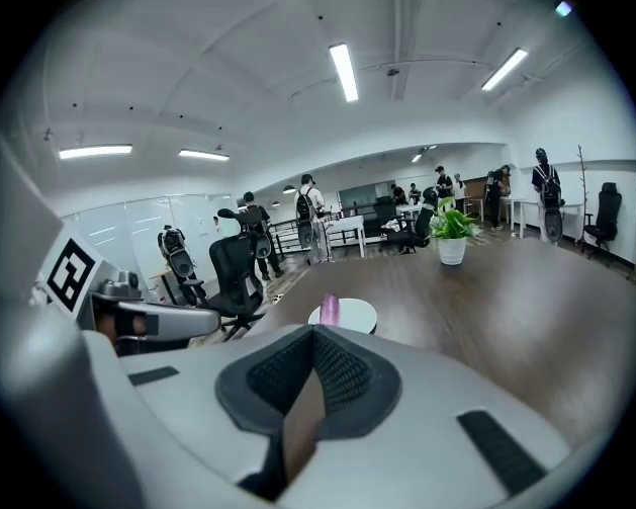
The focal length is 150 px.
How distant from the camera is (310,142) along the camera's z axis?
3459 mm

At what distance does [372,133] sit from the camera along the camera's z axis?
3.024 metres

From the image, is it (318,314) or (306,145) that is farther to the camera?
(306,145)

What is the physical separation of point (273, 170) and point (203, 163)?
2.282m

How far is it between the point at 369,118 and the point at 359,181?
78.04 inches

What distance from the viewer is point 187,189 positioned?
3.261 m

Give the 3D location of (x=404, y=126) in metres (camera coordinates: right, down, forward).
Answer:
(2.086, -3.052, 2.729)

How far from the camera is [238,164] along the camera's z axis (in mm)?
4126

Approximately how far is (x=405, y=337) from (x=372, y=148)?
4193 mm

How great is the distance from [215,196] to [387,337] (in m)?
5.451

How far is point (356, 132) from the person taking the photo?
10.197 ft

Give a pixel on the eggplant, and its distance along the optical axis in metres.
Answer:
[328,309], 0.334 metres

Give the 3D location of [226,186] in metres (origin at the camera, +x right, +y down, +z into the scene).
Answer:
(-3.049, -2.269, 4.437)

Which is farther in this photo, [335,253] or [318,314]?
[335,253]

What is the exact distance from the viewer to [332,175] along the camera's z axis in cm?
468.7

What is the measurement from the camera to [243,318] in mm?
1395

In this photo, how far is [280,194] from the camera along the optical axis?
488.6 centimetres
